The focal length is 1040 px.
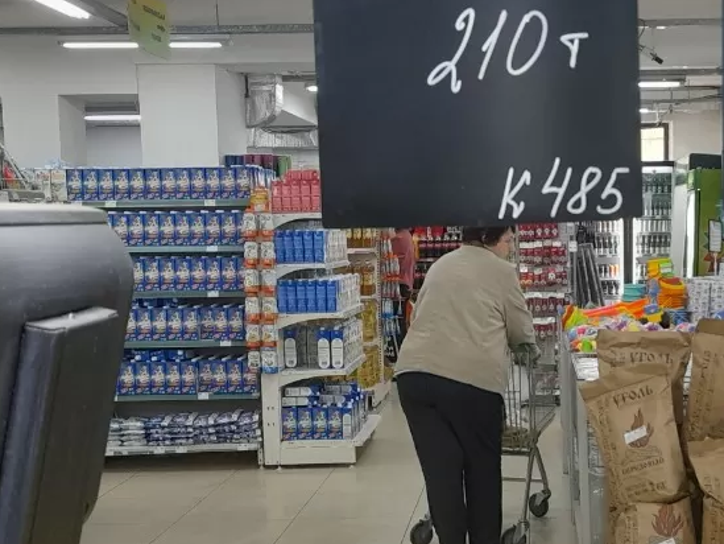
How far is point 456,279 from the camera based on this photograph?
485 cm

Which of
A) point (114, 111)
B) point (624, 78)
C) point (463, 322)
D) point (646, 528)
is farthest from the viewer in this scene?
point (114, 111)

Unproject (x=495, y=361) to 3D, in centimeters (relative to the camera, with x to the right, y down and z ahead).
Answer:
(62, 42, 484)

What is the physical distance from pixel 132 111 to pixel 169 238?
40.5 ft

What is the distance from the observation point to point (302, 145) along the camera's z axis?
22256 millimetres

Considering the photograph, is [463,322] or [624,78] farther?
[463,322]

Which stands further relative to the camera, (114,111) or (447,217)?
(114,111)

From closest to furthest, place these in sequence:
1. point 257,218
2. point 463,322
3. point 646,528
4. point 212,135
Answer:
point 646,528 < point 463,322 < point 257,218 < point 212,135

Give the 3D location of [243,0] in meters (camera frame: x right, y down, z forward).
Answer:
(-1.31, -3.09, 12.54)

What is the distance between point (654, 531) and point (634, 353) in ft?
2.22

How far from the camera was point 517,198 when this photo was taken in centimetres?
183

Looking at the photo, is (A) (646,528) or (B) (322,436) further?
(B) (322,436)

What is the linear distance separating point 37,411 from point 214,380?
6910 mm

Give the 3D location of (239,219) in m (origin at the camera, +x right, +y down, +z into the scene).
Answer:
(-0.86, -0.37, 7.78)

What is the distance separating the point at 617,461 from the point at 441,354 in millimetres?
1245

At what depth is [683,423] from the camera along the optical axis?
3.93 metres

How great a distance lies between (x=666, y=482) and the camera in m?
3.72

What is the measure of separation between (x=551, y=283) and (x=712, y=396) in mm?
6952

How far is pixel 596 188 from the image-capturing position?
71.1 inches

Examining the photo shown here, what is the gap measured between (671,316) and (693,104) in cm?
1436

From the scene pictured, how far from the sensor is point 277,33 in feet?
43.2

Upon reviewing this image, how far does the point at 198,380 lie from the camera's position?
7.72 m

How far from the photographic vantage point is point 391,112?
6.06 ft
